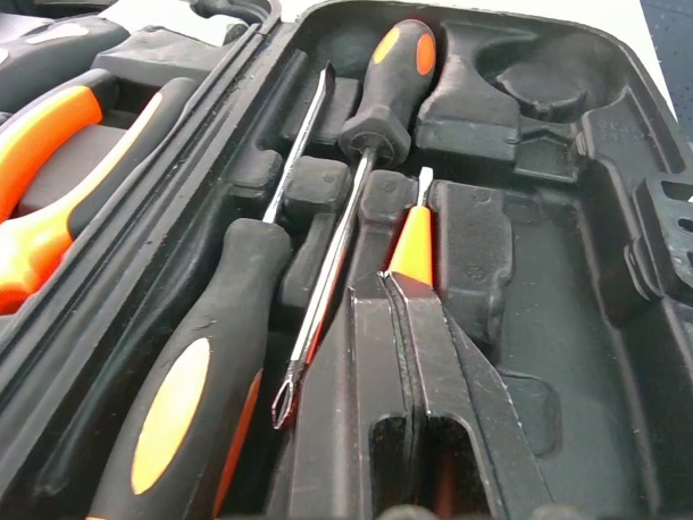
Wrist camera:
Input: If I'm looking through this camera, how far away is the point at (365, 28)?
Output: 20.3 cm.
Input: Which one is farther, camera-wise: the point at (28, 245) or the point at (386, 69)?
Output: The point at (386, 69).
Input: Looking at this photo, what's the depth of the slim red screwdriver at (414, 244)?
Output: 11.5 cm.
